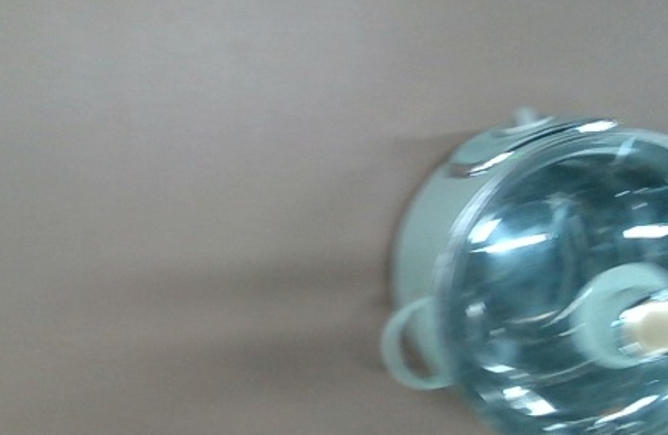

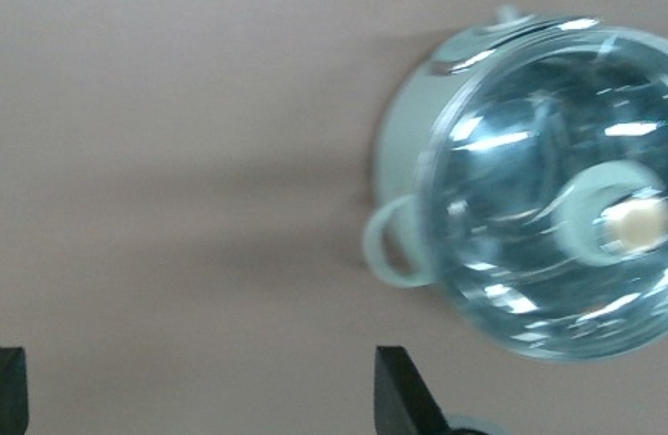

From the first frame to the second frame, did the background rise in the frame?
Yes.

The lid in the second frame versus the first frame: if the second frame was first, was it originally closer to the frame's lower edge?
No.

